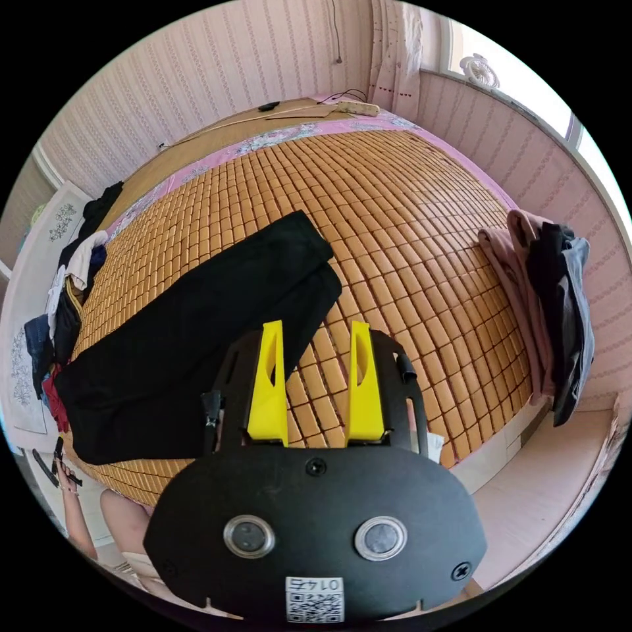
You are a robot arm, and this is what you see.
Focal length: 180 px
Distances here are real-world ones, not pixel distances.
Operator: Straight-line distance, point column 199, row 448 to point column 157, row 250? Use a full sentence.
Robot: A straight line from point column 199, row 448 to point column 157, row 250 would be 39.5 cm long.
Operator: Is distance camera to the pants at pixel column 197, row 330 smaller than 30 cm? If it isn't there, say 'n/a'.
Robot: yes
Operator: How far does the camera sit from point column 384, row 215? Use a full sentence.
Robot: In this image, the depth of point column 384, row 215 is roughly 25.6 cm.
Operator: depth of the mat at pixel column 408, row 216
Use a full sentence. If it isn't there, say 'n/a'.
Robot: Measured from the camera, the mat at pixel column 408, row 216 is 25.1 cm away.
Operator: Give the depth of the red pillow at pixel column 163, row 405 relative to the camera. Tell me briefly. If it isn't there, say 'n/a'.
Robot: n/a
